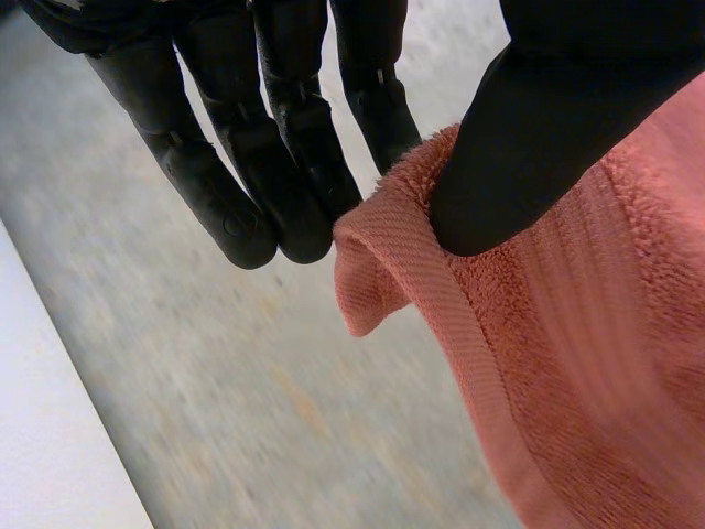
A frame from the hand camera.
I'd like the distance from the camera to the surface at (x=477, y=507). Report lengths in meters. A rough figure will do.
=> 0.44 metres.
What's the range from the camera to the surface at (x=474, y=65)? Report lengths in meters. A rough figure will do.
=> 0.50 metres.
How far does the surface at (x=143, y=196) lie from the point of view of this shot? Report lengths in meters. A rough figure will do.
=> 0.62 metres.
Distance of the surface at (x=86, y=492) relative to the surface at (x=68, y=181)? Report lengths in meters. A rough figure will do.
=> 0.45 metres.
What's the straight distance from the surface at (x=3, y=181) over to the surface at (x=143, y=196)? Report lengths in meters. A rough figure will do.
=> 0.28 metres.
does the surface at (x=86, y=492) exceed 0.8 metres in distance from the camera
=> No.
